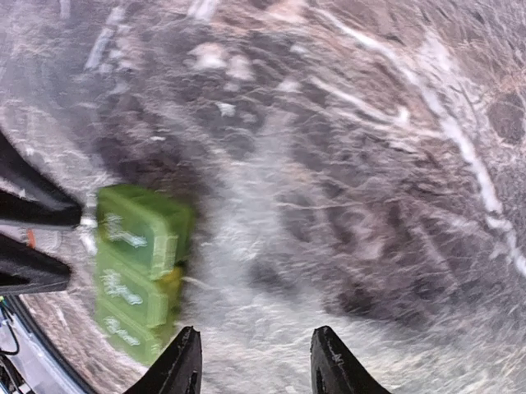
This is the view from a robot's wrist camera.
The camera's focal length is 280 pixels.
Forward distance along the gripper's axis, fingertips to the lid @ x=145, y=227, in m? 0.020 meters
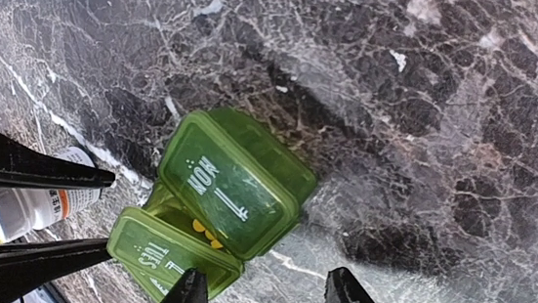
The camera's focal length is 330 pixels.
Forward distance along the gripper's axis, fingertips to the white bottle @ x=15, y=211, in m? 0.021 meters
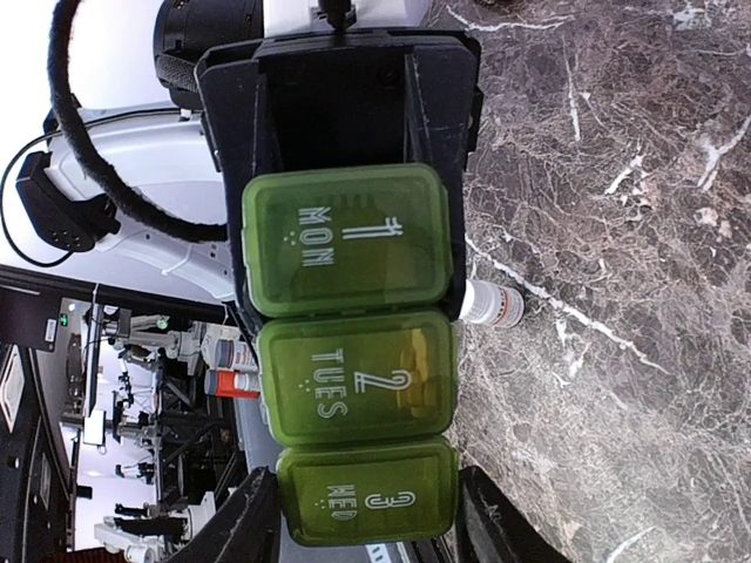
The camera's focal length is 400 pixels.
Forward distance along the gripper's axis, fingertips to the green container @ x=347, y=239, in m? 0.011 meters
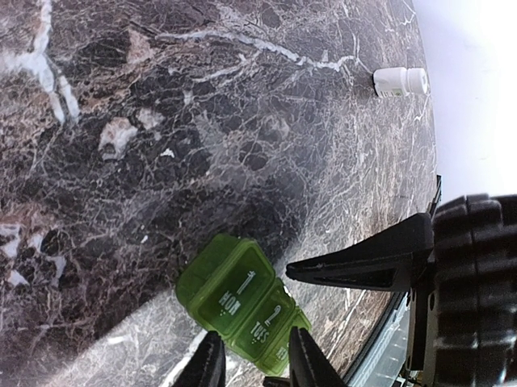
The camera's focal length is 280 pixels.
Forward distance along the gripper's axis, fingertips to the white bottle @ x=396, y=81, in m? 0.186 meters
